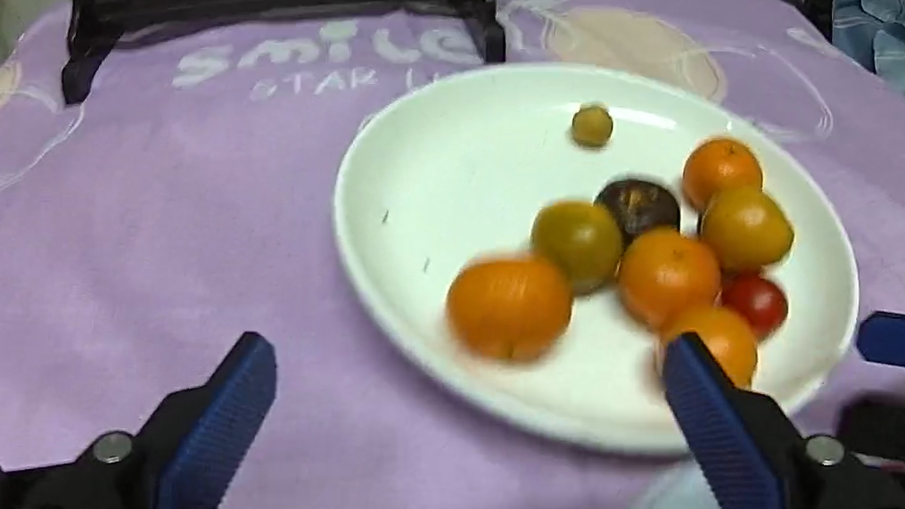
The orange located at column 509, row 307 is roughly 45 millimeters across.
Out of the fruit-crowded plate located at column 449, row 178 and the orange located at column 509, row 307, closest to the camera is the orange.
